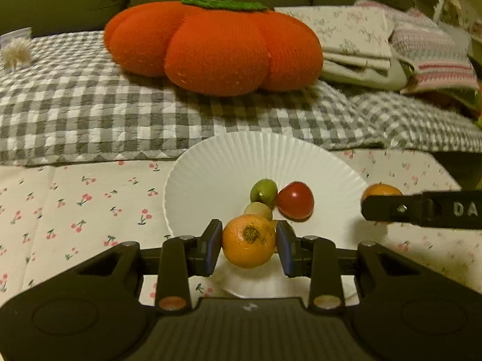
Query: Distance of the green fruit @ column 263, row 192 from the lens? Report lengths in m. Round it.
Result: ~0.25 m.
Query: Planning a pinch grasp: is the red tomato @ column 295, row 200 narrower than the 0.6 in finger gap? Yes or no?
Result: No.
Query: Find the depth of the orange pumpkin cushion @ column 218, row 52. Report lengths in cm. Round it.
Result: ~28 cm.
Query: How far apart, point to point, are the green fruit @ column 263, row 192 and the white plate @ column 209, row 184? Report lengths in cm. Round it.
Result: ~5 cm.
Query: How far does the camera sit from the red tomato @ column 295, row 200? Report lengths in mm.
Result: ~247 mm.
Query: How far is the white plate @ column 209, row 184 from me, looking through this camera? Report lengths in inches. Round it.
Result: ~10 in.
